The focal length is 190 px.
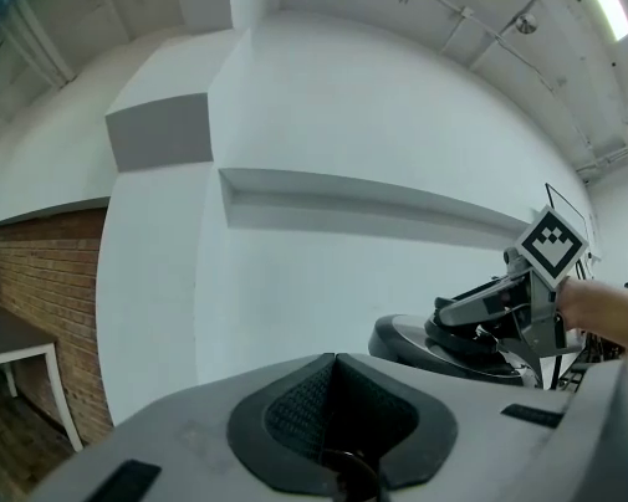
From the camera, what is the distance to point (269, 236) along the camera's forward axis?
68.0cm

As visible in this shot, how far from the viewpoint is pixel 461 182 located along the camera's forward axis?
651mm

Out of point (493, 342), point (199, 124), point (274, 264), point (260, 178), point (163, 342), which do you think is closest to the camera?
point (493, 342)

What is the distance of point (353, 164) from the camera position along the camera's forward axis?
59.0cm

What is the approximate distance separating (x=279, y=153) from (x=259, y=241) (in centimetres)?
30.8

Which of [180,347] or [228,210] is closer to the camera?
[180,347]

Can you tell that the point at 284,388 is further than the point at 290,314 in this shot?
No

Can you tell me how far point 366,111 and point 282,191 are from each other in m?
0.47

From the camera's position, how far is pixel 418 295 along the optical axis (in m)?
0.70

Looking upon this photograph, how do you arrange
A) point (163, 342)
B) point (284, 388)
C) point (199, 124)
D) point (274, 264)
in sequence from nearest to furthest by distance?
point (284, 388)
point (163, 342)
point (199, 124)
point (274, 264)

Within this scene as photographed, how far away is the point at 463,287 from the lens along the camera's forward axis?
0.73 meters

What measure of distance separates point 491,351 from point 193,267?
60.9cm

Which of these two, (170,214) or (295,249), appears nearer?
(170,214)

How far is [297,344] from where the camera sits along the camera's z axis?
62.3cm

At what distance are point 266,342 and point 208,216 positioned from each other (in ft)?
1.49

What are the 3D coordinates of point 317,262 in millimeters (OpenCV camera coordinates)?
(13, 43, 682)

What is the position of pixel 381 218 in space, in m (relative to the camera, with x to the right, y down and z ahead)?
(0.275, -0.139, 0.742)

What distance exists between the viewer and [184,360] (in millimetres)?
397

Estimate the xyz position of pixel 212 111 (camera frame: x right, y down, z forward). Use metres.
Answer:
(-0.290, -0.393, 0.435)

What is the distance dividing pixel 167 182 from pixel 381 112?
82.2 centimetres

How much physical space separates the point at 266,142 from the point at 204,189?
0.25m

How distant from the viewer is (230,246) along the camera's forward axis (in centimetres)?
65.8

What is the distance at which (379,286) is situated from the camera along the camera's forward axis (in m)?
0.69
